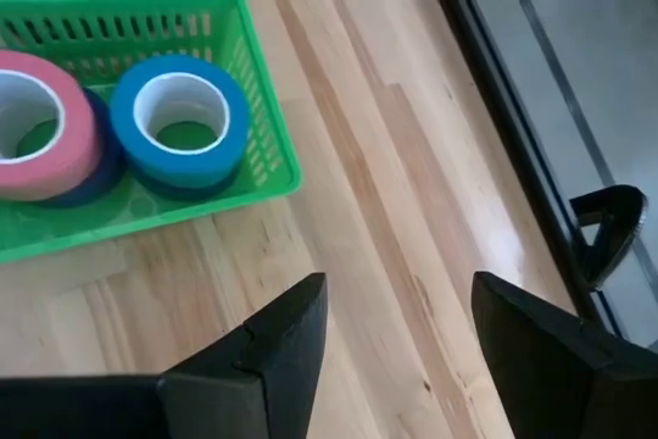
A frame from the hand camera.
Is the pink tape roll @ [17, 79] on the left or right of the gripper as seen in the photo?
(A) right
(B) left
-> B
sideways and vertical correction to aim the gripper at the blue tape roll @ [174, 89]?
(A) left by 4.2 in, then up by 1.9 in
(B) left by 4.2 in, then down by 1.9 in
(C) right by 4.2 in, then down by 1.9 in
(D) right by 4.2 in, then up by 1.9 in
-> A
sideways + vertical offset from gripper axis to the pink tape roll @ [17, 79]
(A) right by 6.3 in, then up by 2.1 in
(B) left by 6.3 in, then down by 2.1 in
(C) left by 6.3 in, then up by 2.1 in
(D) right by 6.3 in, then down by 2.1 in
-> C
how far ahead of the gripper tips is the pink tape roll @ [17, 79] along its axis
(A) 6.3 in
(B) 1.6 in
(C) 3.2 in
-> C
